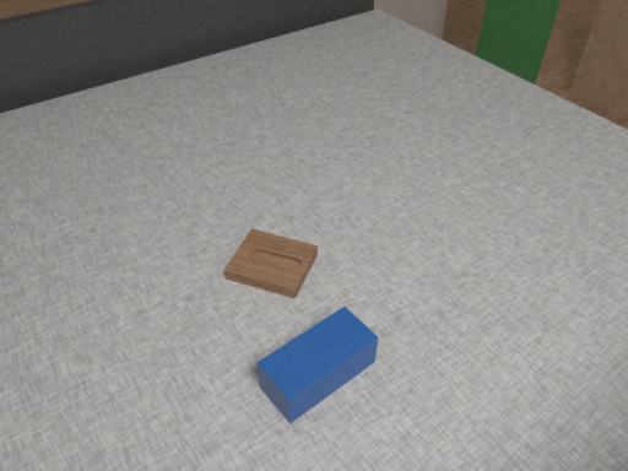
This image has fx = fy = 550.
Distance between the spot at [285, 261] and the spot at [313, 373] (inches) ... 6 in
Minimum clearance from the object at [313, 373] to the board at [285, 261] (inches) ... 2 in
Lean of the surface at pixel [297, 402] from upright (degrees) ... 1 deg
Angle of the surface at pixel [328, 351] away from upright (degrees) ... 90 deg
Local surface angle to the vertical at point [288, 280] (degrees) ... 89 deg
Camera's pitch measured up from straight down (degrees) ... 47 deg
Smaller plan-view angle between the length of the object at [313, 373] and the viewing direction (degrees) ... 51 deg
